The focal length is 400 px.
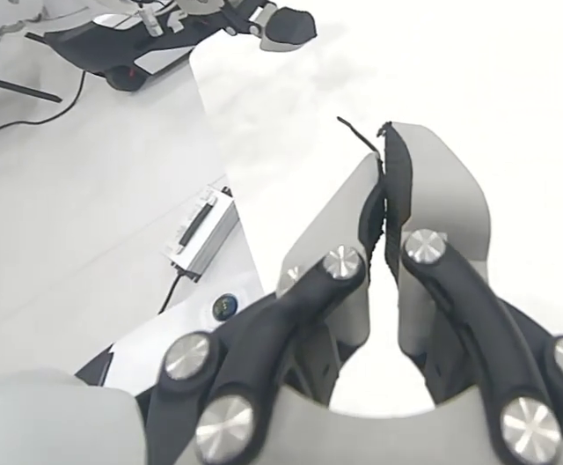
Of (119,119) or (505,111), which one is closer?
(505,111)

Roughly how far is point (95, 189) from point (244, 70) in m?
1.246

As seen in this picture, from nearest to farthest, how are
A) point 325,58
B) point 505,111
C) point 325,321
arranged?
1. point 325,321
2. point 505,111
3. point 325,58

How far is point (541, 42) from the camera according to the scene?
0.316 metres

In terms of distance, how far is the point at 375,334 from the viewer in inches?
13.41

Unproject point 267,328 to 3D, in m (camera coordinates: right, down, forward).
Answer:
(-0.001, 0.017, 0.081)

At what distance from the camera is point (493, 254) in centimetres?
30.2

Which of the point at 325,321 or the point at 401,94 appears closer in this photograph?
the point at 325,321

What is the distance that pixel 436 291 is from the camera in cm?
7.8

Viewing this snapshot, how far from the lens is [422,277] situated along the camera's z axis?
3.18 inches

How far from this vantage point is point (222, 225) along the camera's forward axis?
3.671ft

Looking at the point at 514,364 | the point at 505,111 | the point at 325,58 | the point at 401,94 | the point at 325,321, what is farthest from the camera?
the point at 325,58

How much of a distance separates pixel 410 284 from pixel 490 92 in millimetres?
340

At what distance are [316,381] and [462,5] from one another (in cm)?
45.6

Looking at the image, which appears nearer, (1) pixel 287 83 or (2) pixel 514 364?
(2) pixel 514 364

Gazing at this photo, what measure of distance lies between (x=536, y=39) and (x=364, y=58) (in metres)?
0.199

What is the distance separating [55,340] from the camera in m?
1.499

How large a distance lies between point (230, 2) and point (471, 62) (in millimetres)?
242

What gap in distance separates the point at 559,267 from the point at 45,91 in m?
2.292

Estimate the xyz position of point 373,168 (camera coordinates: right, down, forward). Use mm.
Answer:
(27, -19, 116)

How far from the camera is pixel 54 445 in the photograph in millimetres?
448

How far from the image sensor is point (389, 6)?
0.441m

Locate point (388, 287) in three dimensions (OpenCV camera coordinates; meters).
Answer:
(0.093, 0.048, 0.344)
